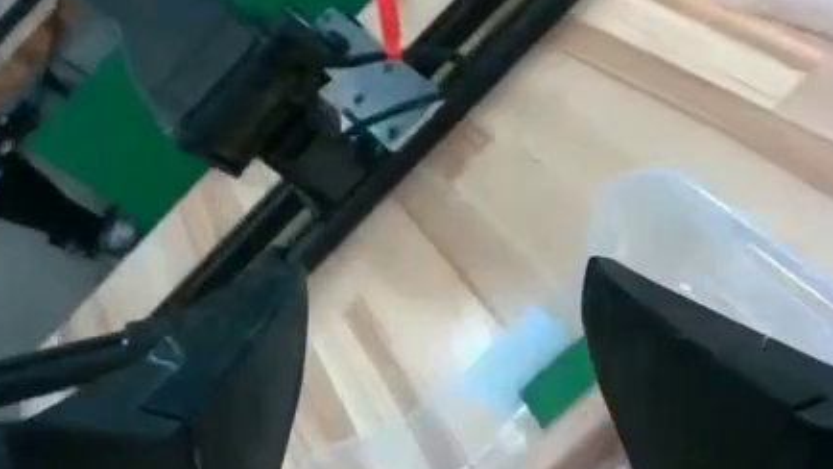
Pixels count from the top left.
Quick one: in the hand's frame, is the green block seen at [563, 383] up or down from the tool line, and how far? 4.6 inches down.
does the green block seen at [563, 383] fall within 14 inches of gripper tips Yes.
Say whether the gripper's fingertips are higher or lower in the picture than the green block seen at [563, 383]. Higher.
